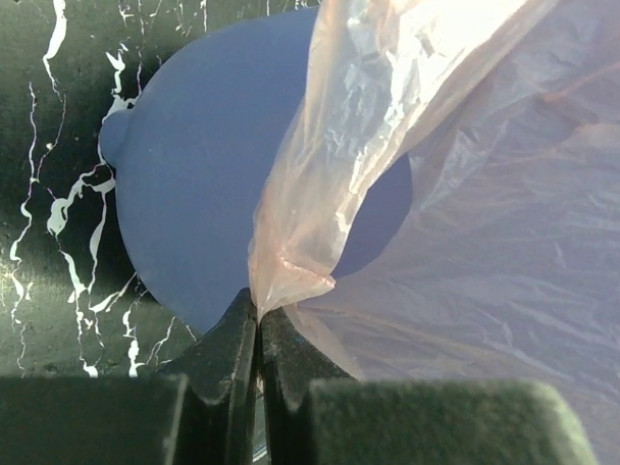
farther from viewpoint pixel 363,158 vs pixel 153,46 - pixel 153,46
